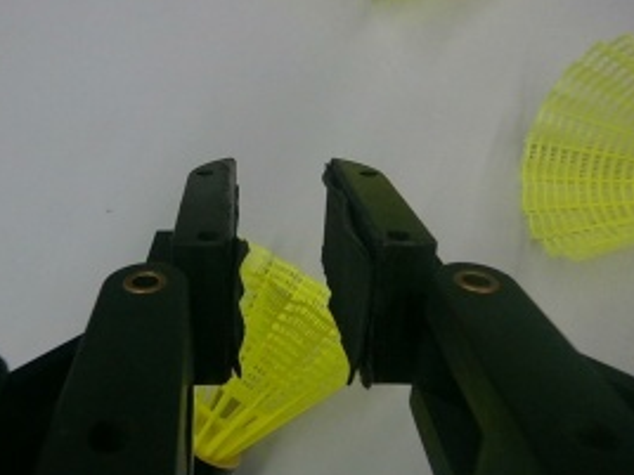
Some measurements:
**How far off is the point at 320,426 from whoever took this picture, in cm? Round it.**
The distance from the camera to the point at 320,426 is 17 centimetres.

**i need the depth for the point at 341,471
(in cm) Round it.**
The point at 341,471 sits 17 centimetres from the camera.

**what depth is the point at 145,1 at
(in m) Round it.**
From the viewpoint of this photo, the point at 145,1 is 0.23 metres away.

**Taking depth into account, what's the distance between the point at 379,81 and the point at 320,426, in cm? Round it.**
The direct distance between the point at 379,81 and the point at 320,426 works out to 13 centimetres.

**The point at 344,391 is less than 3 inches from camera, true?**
no

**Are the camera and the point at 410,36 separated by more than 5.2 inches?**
yes

